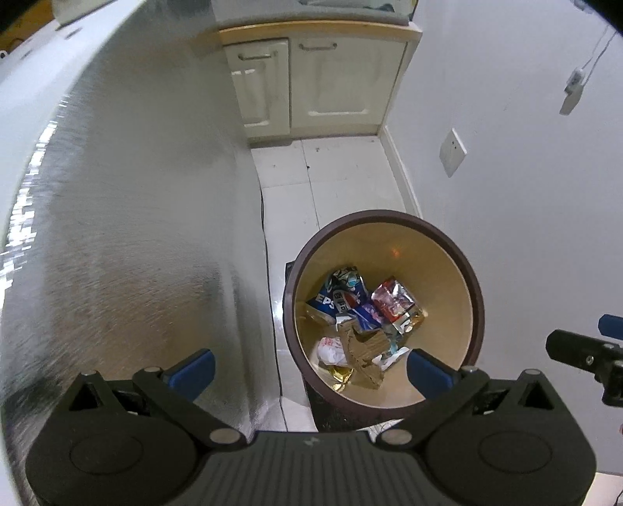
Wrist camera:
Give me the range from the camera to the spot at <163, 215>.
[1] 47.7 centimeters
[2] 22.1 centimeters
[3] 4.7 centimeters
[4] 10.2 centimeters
2
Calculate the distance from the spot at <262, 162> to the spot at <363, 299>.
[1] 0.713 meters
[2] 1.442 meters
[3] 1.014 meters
1
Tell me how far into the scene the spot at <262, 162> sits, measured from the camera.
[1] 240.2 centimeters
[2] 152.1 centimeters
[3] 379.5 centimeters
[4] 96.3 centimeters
4
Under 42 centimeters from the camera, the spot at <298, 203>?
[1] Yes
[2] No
2
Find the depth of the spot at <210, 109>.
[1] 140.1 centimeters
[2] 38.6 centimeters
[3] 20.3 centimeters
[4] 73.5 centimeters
2
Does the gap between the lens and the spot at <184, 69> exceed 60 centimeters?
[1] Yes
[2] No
2
